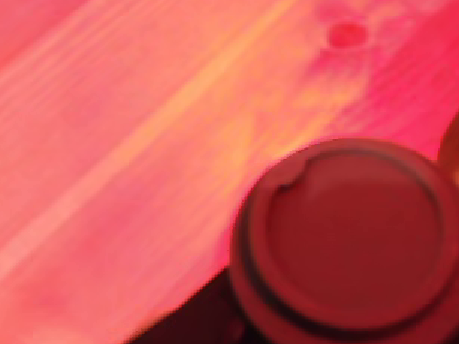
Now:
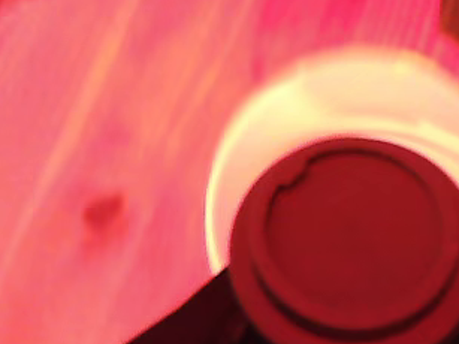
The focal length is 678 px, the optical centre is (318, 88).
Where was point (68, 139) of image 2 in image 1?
out of view
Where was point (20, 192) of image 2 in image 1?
out of view
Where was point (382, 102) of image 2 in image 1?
out of view
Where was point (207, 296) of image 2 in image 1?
on the gripper
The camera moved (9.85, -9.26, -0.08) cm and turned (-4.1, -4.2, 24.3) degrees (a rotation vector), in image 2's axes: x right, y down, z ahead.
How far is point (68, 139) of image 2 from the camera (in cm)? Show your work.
Same point in image 1: out of view, so can't triangulate
Estimated depth ≈ 26.7 cm
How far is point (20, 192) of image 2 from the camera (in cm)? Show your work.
Same point in image 1: out of view, so can't triangulate
Estimated depth ≈ 26.2 cm
